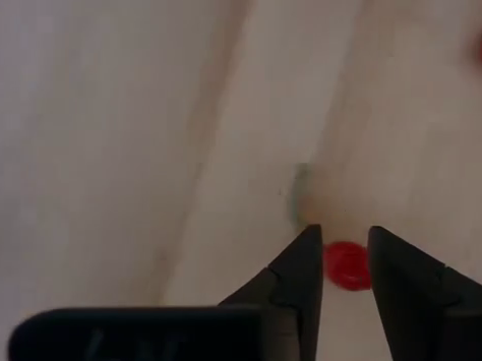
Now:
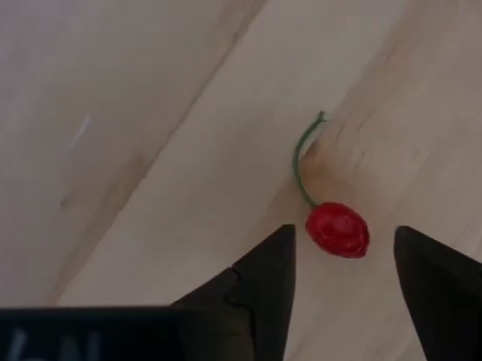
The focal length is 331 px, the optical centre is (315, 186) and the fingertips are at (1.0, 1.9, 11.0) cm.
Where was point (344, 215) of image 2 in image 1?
[347, 252]
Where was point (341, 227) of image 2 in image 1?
[348, 263]
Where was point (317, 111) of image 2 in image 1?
[300, 163]
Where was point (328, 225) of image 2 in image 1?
[336, 264]
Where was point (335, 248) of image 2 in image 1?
[348, 284]
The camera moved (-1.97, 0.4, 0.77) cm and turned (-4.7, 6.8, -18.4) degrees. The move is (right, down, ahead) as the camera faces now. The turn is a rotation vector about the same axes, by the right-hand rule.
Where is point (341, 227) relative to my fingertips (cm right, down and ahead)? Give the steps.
In image 1: (348, 263)
Lens distortion: small
Without the rotation = (348, 263) rotated by (4.7, -6.8, 18.4) degrees = (288, 235)
Parallax in x = 288 - 341 = -53 px
Pixels from centre = 288 - 315 = -27 px
Depth = (focal length * move right - pixels from centre * move ahead) / parallax = (331 * (-1.97) - (-27) * 0.77) / (-53) = (-652.07 - (-20.79)) / (-53) = -631.28 / (-53) = 11.9 cm
Right of the camera = (x - centre x) * depth / focal length = (341 - 315) * 11.9 / 331 = 0.9 cm
Down from the camera = (y - centre y) * depth / focal length = (227 - 186) * 11.9 / 331 = 1.5 cm
From the fingertips = (right, down, depth) - fingertips = (0.9, 1.5, 11.9) - (1.0, 1.9, 11.0) = (-0.1, -0.4, 0.9) cm
Is that point where the fingertips would close? maybe
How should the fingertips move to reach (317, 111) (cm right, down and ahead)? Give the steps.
In image 1: (300, 163)
Lens distortion: small
Without the rotation = (300, 163) rotated by (4.7, -6.8, 18.4) degrees = (273, 126)
Parallax in x = 273 - 317 = -44 px
Pixels from centre = 273 - 315 = -42 px
Depth = (focal length * move right - pixels from centre * move ahead) / parallax = (331 * (-1.97) - (-42) * 0.77) / (-44) = (-652.07 - (-32.34)) / (-44) = -619.73 / (-44) = 14.1 cm
Right of the camera = (x - centre x) * depth / focal length = (317 - 315) * 14.1 / 331 = 0.1 cm
Down from the camera = (y - centre y) * depth / focal length = (111 - 186) * 14.1 / 331 = -3.2 cm
From the fingertips = (right, down, depth) - fingertips = (0.1, -3.2, 14.1) - (1.0, 1.9, 11.0) = (-0.9, -5.1, 3.1) cm
Is that point where the fingertips would close? no
